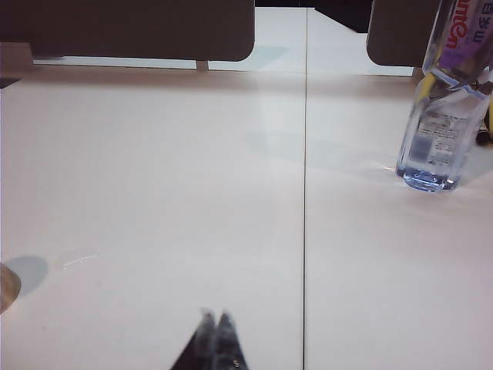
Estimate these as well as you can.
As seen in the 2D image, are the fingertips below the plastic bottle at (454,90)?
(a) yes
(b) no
(a) yes
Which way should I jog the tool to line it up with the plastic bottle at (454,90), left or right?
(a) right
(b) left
(a) right
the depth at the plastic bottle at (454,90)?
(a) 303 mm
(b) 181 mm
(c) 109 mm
(a) 303 mm
